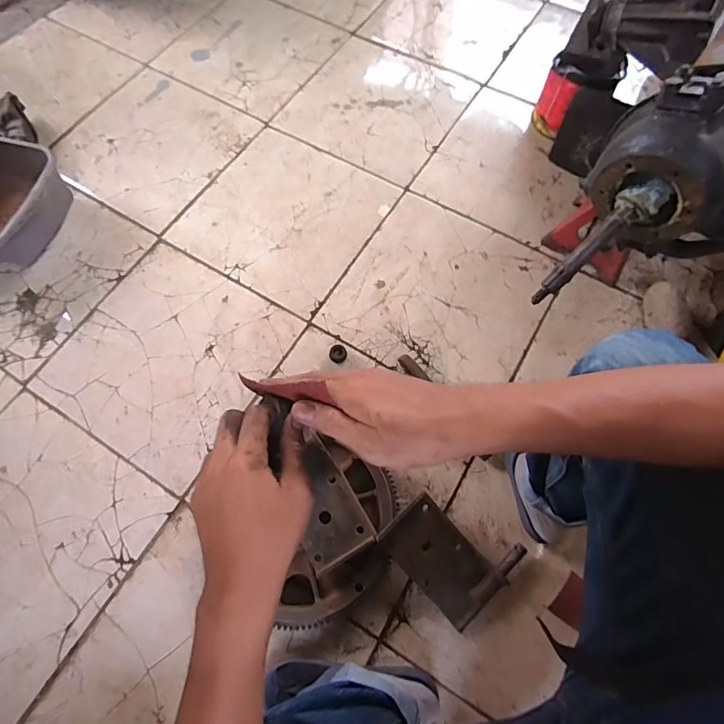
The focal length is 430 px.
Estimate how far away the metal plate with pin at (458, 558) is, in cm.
67.8
